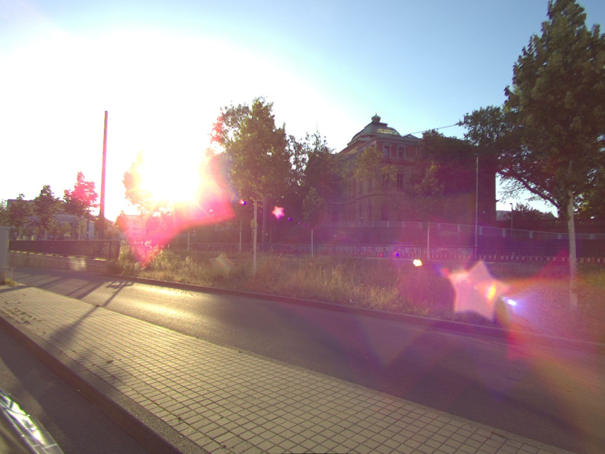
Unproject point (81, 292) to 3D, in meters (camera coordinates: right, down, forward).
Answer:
(-6.76, 1.95, 11.87)

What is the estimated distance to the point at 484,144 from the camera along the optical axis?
55.0 metres

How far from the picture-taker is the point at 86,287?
1331 cm

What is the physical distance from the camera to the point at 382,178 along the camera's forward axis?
53.7 metres

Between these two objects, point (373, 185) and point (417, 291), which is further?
point (373, 185)

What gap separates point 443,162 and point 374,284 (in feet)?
148

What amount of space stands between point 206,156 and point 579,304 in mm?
58124

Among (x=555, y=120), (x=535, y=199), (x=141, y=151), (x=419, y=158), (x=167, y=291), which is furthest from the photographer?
(x=535, y=199)

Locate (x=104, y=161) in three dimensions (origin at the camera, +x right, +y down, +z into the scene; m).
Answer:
(-13.11, -4.26, 25.71)

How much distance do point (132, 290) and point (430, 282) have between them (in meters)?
8.91

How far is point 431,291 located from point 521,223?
4347cm

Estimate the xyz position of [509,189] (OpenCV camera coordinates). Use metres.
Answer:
(36.70, -6.37, 65.19)

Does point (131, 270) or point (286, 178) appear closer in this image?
point (286, 178)

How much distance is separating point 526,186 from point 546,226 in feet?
41.6

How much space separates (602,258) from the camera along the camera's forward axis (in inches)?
1029

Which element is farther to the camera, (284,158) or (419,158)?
(419,158)

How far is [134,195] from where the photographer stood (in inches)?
810

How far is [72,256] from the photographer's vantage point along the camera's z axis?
2320cm

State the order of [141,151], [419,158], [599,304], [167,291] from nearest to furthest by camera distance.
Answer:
[599,304] → [167,291] → [141,151] → [419,158]

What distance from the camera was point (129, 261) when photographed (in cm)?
2079

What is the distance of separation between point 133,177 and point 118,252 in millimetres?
4004

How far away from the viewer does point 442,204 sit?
2401 centimetres

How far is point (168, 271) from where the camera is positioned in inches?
667
